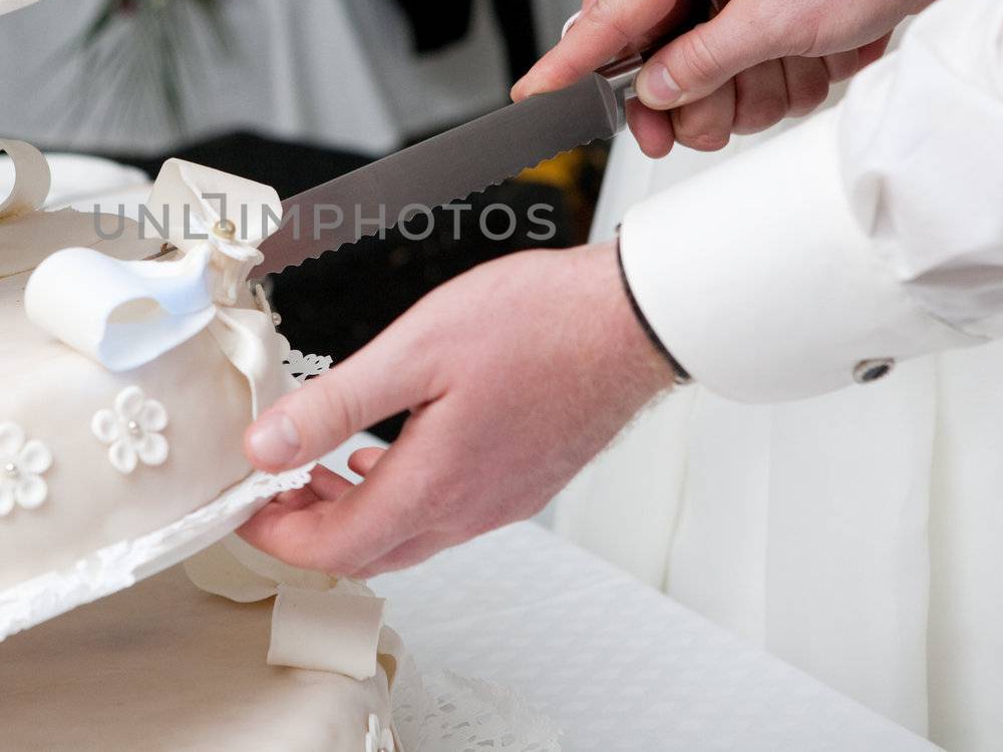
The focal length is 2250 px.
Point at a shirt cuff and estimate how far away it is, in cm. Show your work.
Location: (772, 276)
Edges: (641, 203), (968, 343)
Size in the image = sqrt((968 - 641)^2 + (343 - 203)^2) = 356 px
Physical size ≈ 10.6 cm
Depth = focal length * physical size / size in the image = 2250 * 10.6 / 356 = 67.0 cm
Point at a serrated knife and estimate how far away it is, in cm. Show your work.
Location: (449, 165)
Edges: (261, 249), (642, 62)
Size in the image = sqrt((642 - 261)^2 + (249 - 62)^2) = 424 px
Physical size ≈ 14.4 cm
Depth = focal length * physical size / size in the image = 2250 * 14.4 / 424 = 76.4 cm
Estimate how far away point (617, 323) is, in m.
0.686
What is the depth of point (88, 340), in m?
0.654
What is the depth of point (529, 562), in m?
0.977
